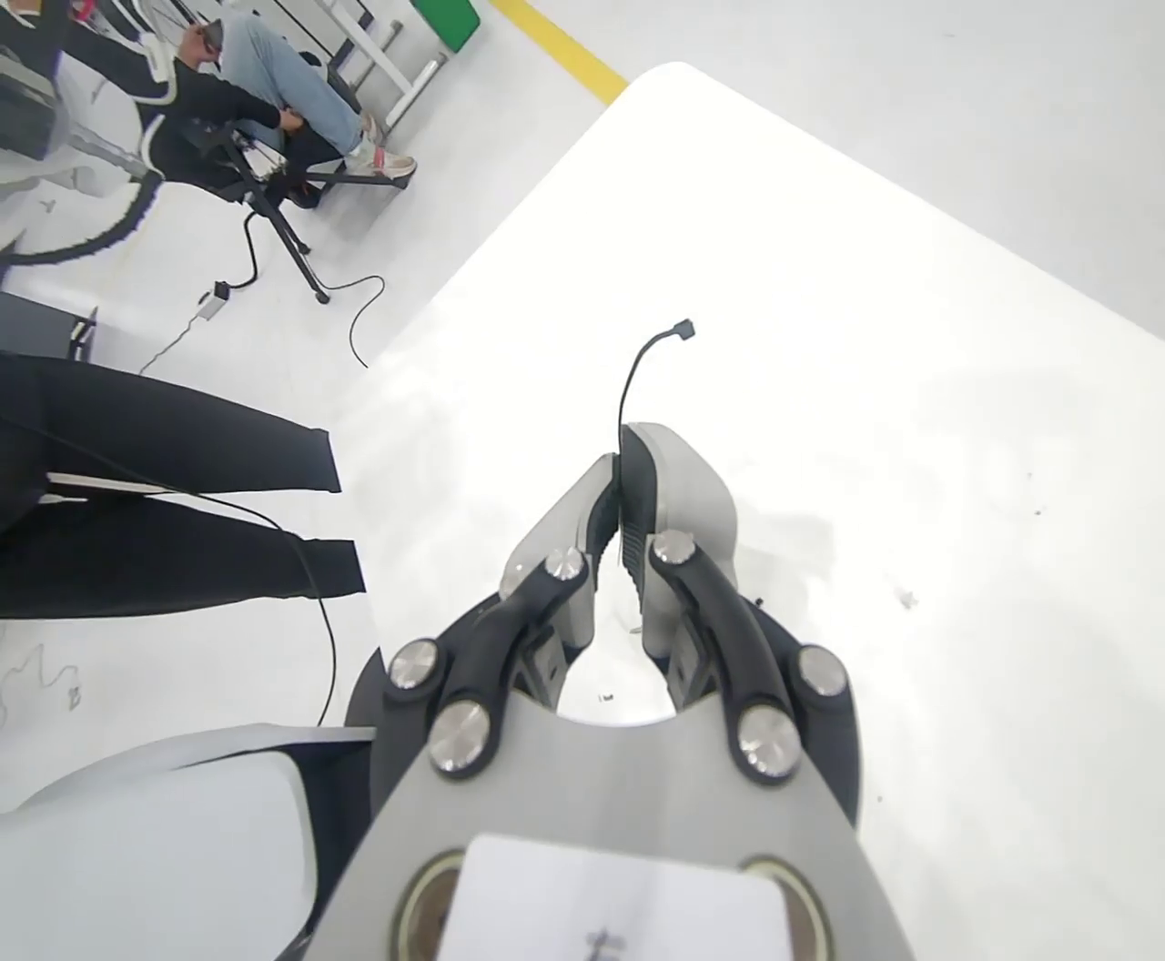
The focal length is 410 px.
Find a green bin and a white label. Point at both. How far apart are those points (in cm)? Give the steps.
Green bin: at (450, 31), depth ≈ 184.1 cm
White label: at (528, 899), depth ≈ 4.4 cm
Gap across the image ≈ 208.1 cm
Depth gap = 184.1 - 4.4 = 179.7 cm
Distance = sqrt(gap across the image^2 + depth gap^2) = sqrt(208.1^2 + 179.7^2) = 275.0 cm
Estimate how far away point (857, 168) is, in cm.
29.9
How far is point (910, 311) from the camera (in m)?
0.263
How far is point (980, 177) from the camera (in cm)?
88.4
